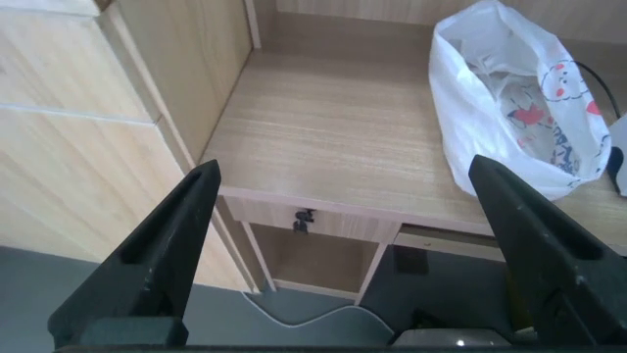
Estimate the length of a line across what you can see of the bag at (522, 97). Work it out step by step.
Physical size ~ 20.3 cm
Endpoints: (443, 136), (578, 71)
Apparent size = sqrt((578 - 443)**2 + (136 - 71)**2) = 150 px
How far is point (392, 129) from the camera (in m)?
0.51
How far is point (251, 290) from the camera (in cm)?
98.2
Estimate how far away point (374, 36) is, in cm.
65.3
